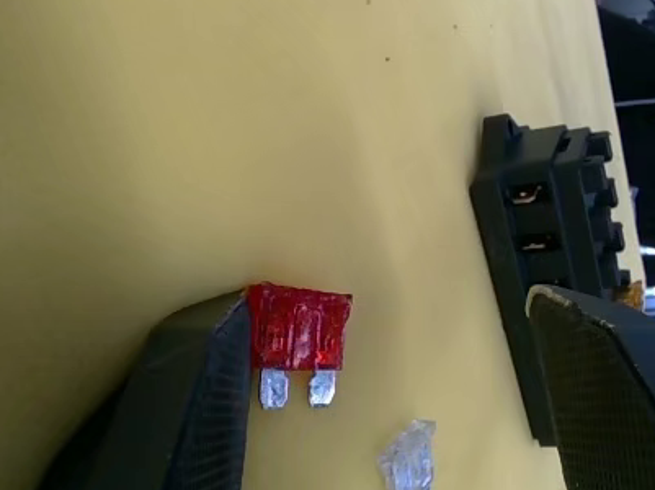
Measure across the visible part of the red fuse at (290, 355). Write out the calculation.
Physical span ≈ 1.7 cm
Opposite edges: (283, 406), (300, 290)
Apparent span = sqrt((300 - 283)^2 + (406 - 290)^2) = 117 px
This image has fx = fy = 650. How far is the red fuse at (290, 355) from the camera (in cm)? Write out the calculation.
Depth = focal length * physical span / apparent span = 650 * 1.7 / 117 = 9.4 cm
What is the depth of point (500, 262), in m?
0.178
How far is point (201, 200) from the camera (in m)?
0.085
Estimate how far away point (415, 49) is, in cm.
15.3
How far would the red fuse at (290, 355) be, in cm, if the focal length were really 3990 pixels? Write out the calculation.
Depth = focal length * physical span / apparent span = 3990 * 1.7 / 117 = 58.0 cm
